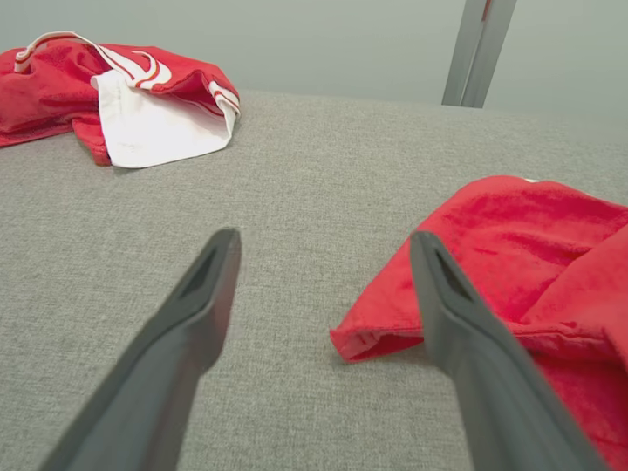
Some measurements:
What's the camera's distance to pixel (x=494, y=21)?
26.0 in.
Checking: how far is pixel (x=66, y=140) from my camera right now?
13.5 in.
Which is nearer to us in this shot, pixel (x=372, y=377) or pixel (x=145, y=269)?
Pixel (x=372, y=377).
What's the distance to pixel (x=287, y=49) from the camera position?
27.8 in.
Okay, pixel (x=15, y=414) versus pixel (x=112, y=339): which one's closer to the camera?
Pixel (x=15, y=414).
